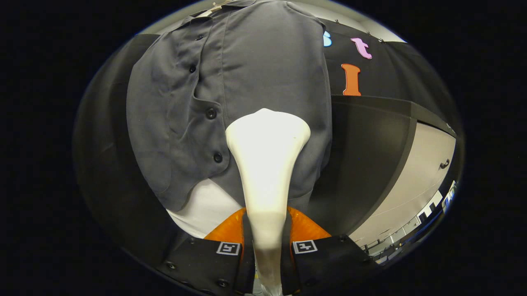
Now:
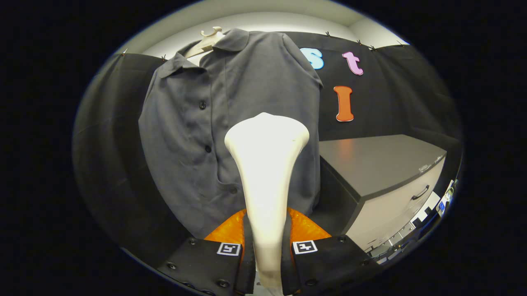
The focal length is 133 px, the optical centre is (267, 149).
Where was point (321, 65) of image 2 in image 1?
[329, 43]
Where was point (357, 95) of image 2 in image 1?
[364, 75]
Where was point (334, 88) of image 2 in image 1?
[342, 65]
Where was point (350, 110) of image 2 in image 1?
[357, 88]
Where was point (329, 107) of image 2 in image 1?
[336, 83]
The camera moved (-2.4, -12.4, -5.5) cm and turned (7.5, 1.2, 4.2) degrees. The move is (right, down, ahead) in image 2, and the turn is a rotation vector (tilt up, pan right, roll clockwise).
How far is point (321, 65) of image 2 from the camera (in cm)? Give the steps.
Match in image 1: (329, 43)
Lens distortion: too large to triangulate
Depth by eye ≈ 76.1 cm
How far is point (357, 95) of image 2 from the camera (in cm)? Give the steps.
Match in image 1: (364, 75)
Lens distortion: too large to triangulate
Depth by eye ≈ 80.7 cm
